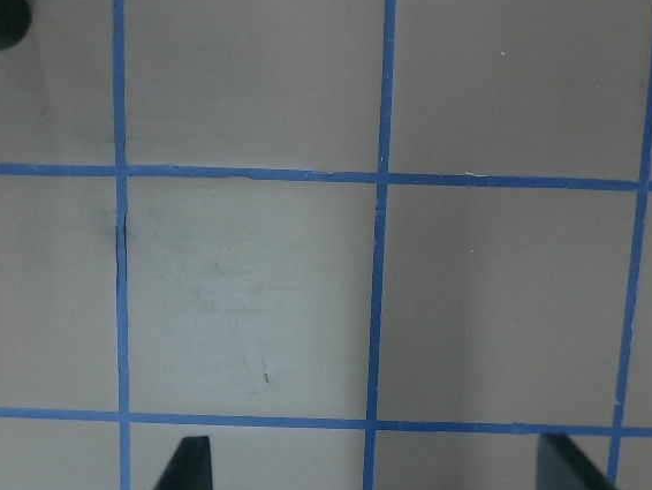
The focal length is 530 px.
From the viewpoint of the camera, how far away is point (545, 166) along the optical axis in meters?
0.487

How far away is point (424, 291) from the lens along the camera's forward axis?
1.645 feet

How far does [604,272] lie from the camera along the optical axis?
0.497 metres

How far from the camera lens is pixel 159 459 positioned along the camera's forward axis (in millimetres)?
523

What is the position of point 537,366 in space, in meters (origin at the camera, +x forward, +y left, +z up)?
(0.508, -0.203, -0.116)

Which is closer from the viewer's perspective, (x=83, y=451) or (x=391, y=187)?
(x=391, y=187)

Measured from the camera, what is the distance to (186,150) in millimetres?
490

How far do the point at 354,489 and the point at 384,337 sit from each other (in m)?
0.158

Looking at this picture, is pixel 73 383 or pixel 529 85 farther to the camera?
pixel 73 383

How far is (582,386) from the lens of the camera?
1.672 feet

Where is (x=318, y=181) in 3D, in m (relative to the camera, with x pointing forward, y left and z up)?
(0.492, 0.007, 0.058)

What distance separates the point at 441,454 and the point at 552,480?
1.363ft

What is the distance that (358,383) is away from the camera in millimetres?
512

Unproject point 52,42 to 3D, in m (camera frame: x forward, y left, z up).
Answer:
(0.483, 0.246, 0.182)

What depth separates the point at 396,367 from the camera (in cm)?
51.0

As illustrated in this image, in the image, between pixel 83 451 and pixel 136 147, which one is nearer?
pixel 136 147

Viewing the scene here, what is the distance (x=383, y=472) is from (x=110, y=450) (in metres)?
0.270

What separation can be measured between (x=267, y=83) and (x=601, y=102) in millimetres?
302

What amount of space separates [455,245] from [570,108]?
0.160 meters

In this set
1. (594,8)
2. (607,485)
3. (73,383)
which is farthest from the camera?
(73,383)

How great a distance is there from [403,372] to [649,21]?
38.8 centimetres

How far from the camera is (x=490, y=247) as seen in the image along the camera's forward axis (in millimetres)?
496

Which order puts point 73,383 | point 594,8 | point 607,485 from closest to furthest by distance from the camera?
point 607,485 → point 594,8 → point 73,383
